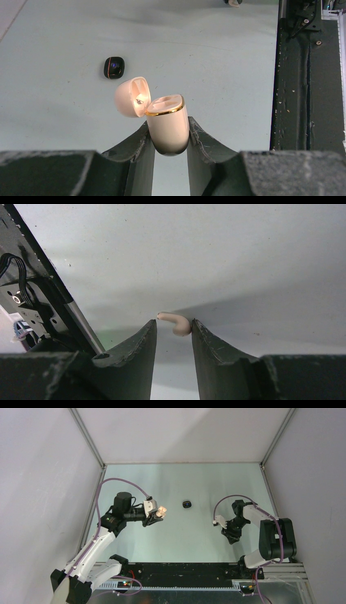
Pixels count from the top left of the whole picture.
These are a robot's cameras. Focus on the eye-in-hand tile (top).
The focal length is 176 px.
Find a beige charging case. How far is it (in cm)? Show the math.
Position in the image: (168, 128)
Edge pixels: (128, 80), (187, 142)
Apparent size = √((187 - 128)² + (142 - 80)²) = 86 px
Actual size ≈ 4.8 cm
Distance from the camera = focal length · actual size / apparent size = 176 · 4.8 / 86 = 9.8 cm
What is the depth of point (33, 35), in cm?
47.6
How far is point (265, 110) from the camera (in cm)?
34.8
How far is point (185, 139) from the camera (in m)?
0.098
